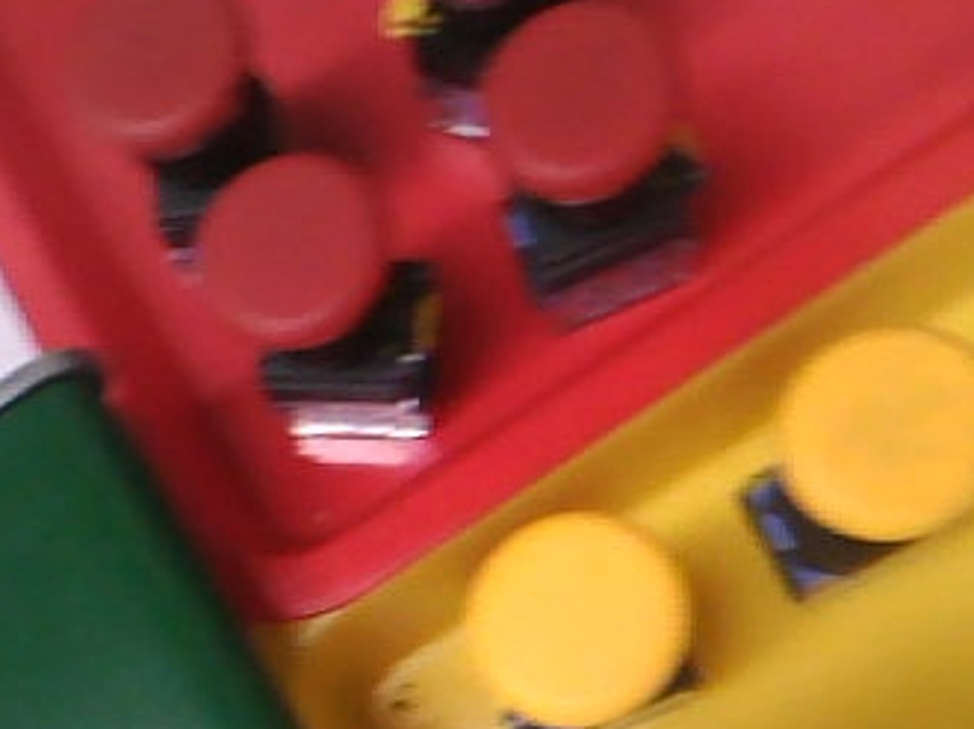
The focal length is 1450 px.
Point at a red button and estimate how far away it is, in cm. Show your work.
Location: (577, 87)
Endpoints: (559, 6), (598, 200)
Apparent size = √((598 - 559)² + (200 - 6)²) = 198 px
Real size ≈ 3.7 cm
Depth = focal length × real size / apparent size = 1450 × 3.7 / 198 = 27.1 cm
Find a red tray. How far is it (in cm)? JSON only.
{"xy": [878, 60], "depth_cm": 34.2}
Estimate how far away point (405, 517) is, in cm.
30.8
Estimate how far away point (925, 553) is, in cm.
32.1
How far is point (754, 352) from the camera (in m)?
0.311
